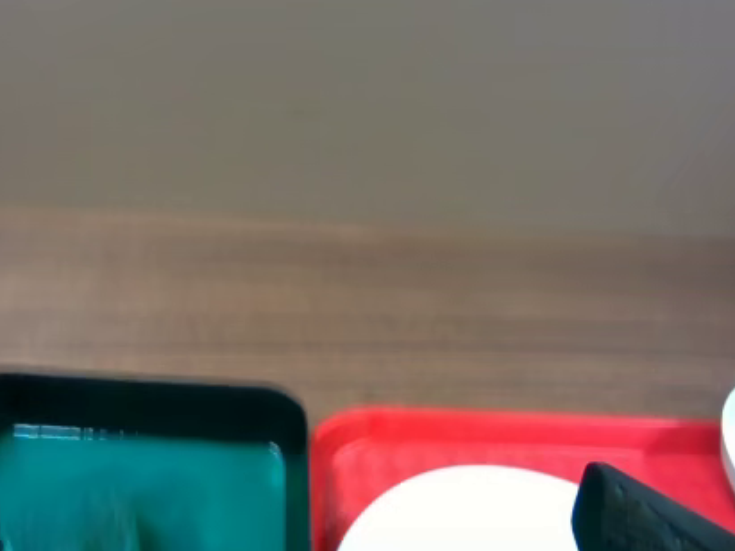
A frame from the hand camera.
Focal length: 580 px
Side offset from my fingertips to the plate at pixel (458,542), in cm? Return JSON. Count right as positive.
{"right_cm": 8.3}

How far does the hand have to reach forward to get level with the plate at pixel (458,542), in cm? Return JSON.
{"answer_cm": 12.6}

